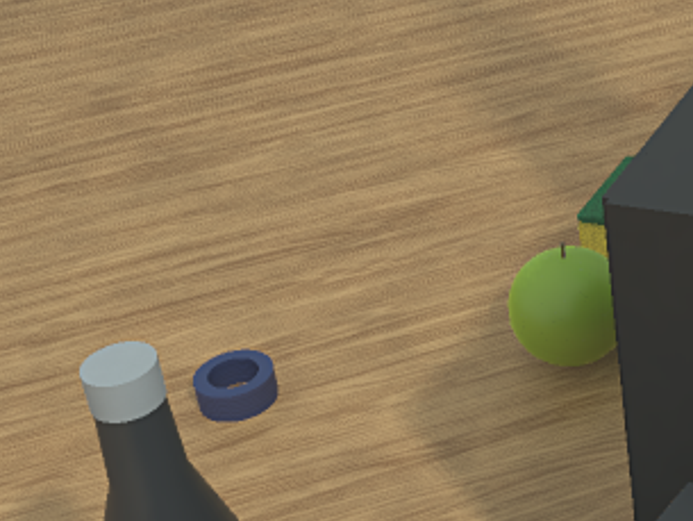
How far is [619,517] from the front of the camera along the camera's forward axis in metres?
0.844

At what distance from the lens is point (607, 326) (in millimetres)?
933

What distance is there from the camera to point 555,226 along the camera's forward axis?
1118mm

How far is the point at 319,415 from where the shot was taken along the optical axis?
38.32 inches

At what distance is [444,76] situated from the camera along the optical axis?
1371mm
